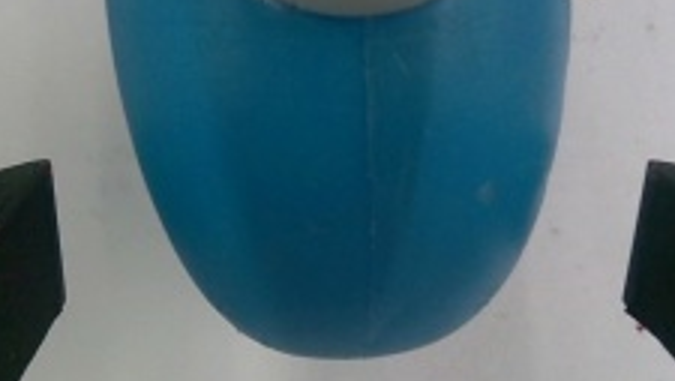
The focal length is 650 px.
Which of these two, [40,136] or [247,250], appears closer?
[247,250]

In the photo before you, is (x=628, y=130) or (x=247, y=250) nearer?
(x=247, y=250)

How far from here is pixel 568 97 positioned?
0.789ft

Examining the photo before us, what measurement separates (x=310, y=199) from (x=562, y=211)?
189 mm

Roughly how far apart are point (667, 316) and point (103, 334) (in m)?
0.179

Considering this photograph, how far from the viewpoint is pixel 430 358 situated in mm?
227

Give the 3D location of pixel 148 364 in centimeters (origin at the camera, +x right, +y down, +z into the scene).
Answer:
(-6.4, 5.9, 21.9)

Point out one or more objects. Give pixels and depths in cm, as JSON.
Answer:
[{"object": "bottle", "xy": [352, 166], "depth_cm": 6.3}]

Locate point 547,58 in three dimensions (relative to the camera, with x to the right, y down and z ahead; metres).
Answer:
(0.019, -0.012, 0.062)

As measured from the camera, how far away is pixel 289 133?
0.201 feet

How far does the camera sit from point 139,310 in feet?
0.725

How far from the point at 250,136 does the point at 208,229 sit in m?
0.013

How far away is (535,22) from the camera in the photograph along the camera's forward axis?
0.065 metres

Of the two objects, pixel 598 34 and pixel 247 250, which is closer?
pixel 247 250

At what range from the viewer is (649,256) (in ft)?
0.321

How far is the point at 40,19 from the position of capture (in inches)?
8.97

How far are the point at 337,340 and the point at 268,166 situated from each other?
26 mm

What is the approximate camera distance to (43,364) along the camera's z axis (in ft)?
0.710
